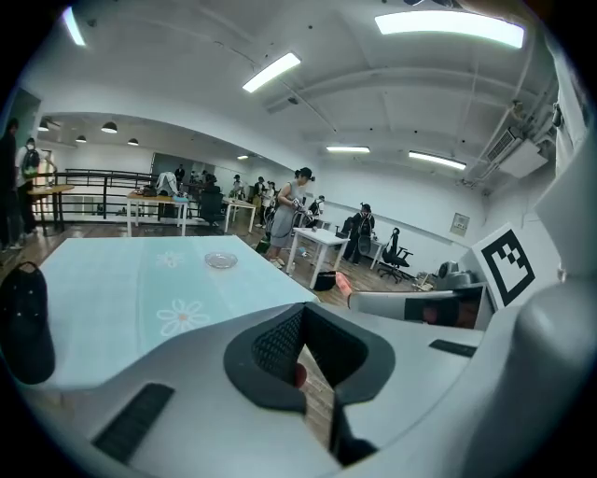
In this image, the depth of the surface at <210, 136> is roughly 252.8 cm.
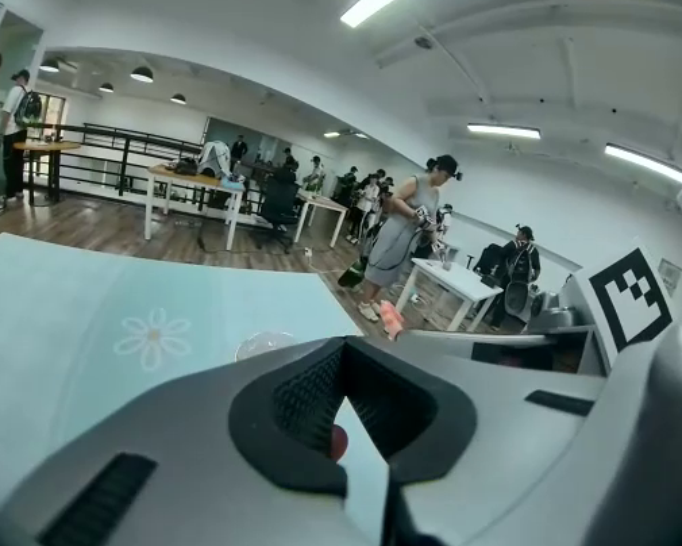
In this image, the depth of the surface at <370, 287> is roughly 196.6 cm.
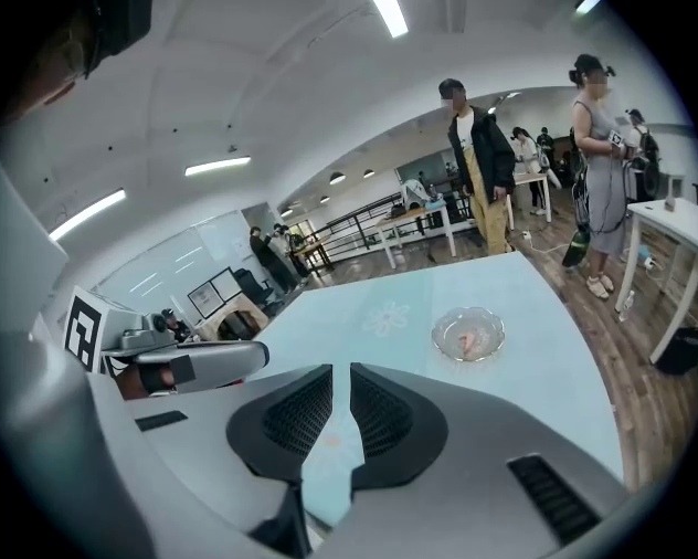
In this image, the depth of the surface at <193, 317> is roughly 215.5 cm.
